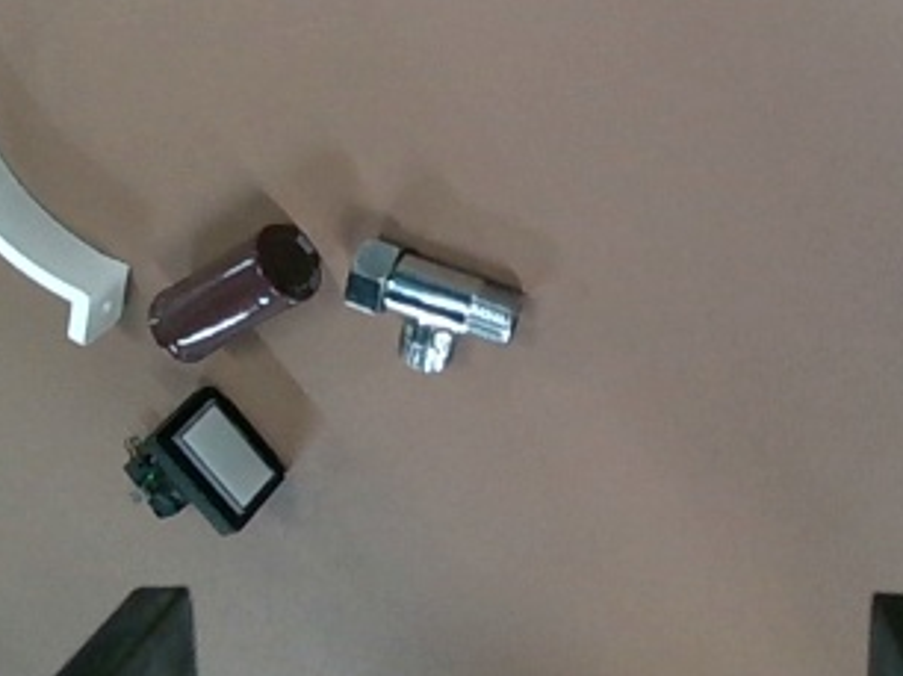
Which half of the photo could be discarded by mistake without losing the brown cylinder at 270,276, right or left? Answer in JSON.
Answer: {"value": "right"}
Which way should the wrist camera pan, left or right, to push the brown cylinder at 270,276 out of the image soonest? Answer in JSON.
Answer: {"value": "right"}
